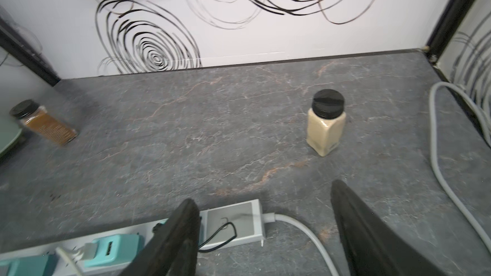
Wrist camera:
the teal charger plug at column 117, row 249 relative to the jaws, all three axes please
Measure in centimeters. -> 19.0 to the left, 16.5 down, 7.7 forward
